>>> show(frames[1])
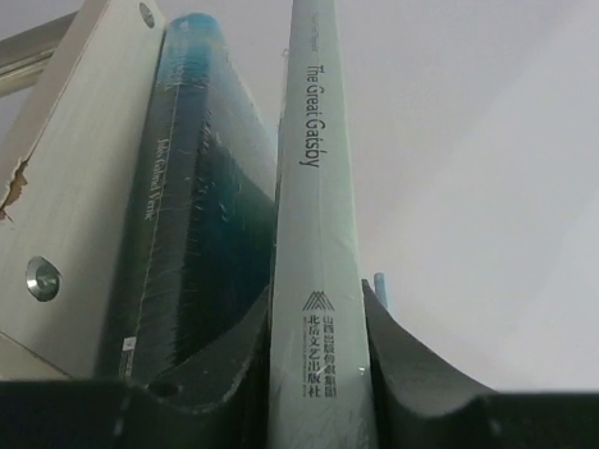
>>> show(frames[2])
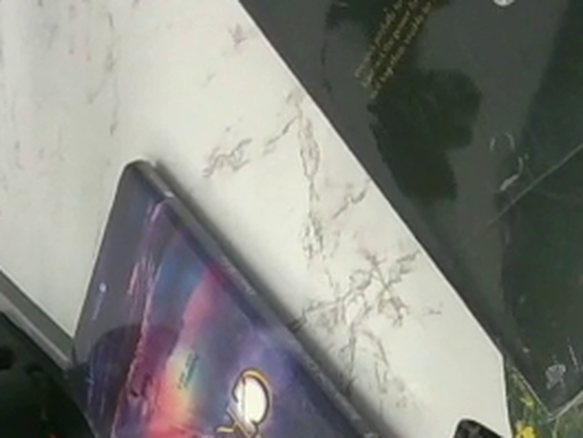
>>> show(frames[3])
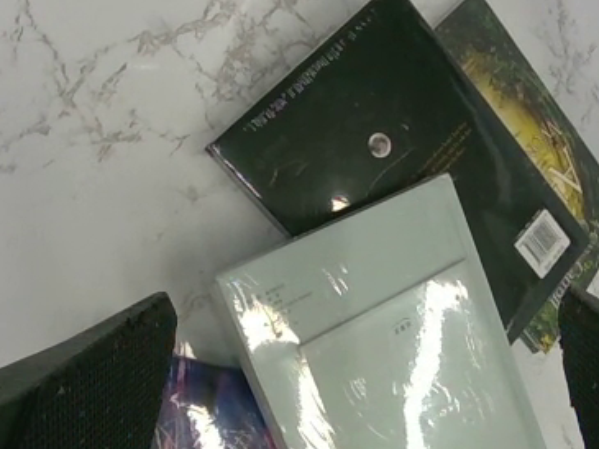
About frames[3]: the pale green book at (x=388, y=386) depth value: 33.0 centimeters
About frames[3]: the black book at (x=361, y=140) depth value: 36.5 centimeters
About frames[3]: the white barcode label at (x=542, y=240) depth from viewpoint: 40.4 centimeters
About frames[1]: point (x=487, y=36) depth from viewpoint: 47.4 centimeters
